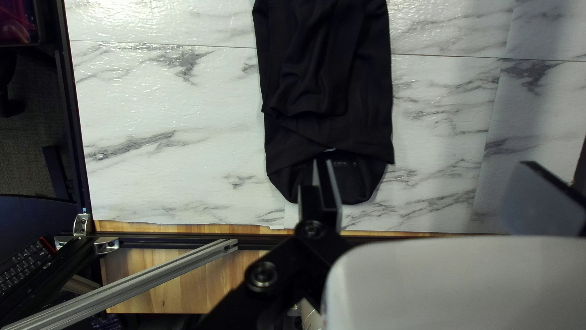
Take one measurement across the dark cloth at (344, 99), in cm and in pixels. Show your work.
True size ≈ 18.6 cm
Edges: (263, 103), (392, 98)
Apparent size = √((392 − 263)² + (103 − 98)²) = 129 px
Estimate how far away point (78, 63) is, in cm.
45.1
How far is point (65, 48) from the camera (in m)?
0.446
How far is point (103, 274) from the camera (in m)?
0.549
